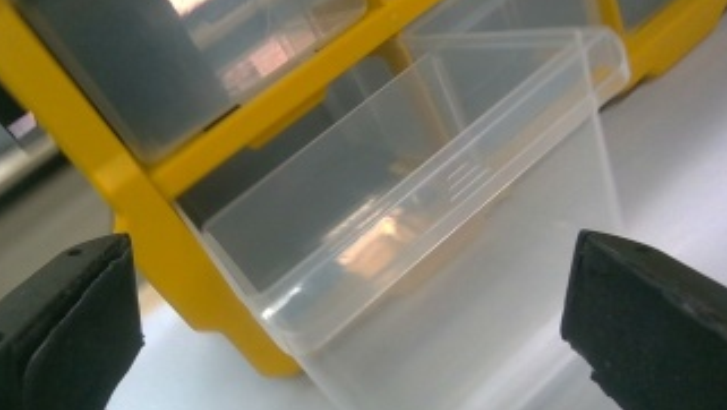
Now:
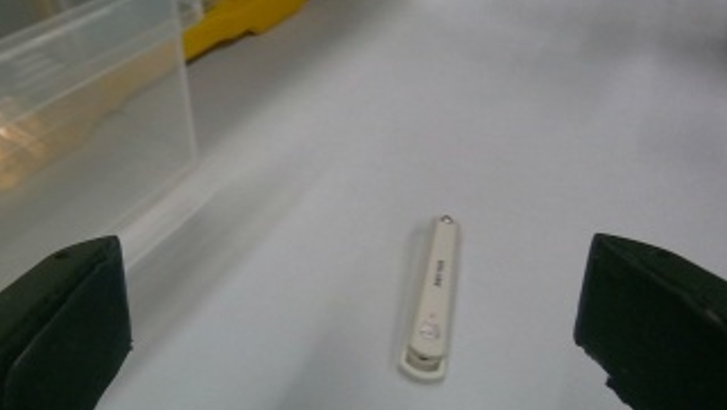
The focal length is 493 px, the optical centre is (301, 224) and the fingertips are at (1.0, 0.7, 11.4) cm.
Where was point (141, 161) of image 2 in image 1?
[548, 250]
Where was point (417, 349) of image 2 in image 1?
out of view
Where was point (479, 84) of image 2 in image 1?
out of view
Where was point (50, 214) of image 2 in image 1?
[462, 316]
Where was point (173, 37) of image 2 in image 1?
[596, 109]
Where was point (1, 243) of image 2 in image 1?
[420, 348]
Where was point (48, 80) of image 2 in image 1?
[478, 187]
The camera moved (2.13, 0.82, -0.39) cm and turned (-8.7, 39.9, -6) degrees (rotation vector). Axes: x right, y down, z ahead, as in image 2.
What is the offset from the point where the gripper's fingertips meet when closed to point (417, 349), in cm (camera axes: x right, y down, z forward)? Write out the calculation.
Match in image 1: out of view, so can't triangulate
Estimated depth: about 17.2 cm
Right of the camera = (x - centre x) * depth / focal length = (417 - 301) * 17.2 / 493 = 4.0 cm
Down from the camera = (y - centre y) * depth / focal length = (349 - 224) * 17.2 / 493 = 4.4 cm
Offset = (right, down, depth) - fingertips = (4.0, 4.4, 17.2) - (1.0, 0.7, 11.4) = (3.0, 3.7, 5.8) cm
Between the fingers? no
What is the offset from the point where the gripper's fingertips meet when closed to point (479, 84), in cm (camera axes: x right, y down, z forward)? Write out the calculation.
Match in image 1: out of view, so can't triangulate
Estimated depth: about 29.8 cm
Right of the camera = (x - centre x) * depth / focal length = (479 - 301) * 29.8 / 493 = 10.8 cm
Down from the camera = (y - centre y) * depth / focal length = (84 - 224) * 29.8 / 493 = -8.5 cm
Offset = (right, down, depth) - fingertips = (10.8, -8.5, 29.8) - (1.0, 0.7, 11.4) = (9.8, -9.2, 18.4) cm
Between the fingers? no
